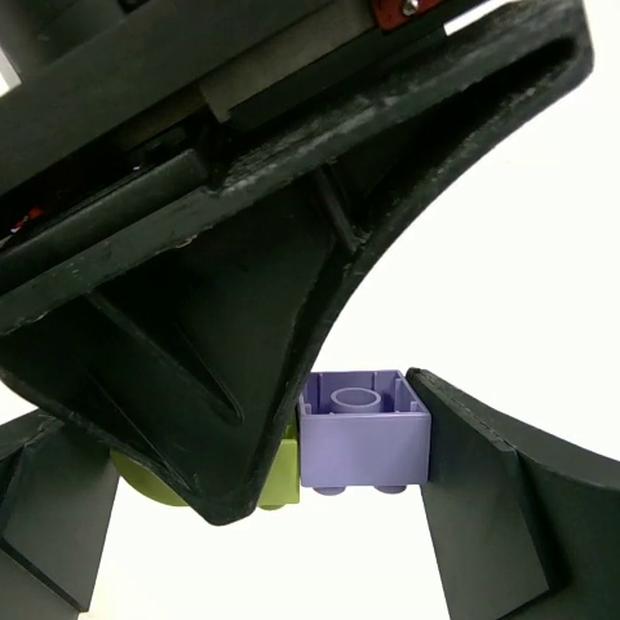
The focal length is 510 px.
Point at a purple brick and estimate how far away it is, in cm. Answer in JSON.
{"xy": [364, 423], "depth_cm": 12.3}
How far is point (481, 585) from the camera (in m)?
0.092
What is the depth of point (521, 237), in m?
0.361
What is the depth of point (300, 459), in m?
0.127
